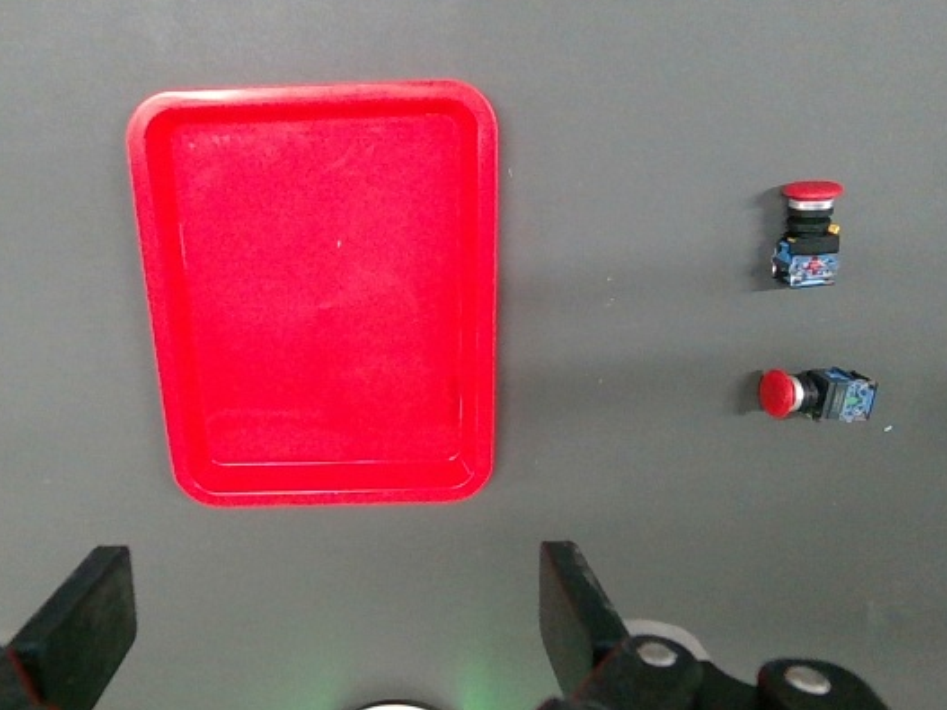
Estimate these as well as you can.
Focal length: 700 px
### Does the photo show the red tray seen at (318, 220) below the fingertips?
No.

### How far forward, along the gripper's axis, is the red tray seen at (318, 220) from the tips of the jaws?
~0.385 metres.

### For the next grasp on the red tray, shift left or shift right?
Left.

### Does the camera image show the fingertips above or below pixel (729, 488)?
Below.

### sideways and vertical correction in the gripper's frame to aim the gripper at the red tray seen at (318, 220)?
Left: 0.040 metres, up: 0.110 metres.

